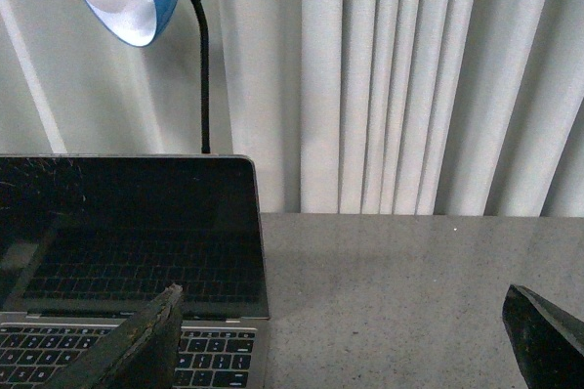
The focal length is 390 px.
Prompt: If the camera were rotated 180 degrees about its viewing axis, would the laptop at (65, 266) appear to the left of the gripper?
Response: no

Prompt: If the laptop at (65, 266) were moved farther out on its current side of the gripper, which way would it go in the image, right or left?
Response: left

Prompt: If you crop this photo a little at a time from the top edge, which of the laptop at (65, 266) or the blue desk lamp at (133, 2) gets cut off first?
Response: the blue desk lamp

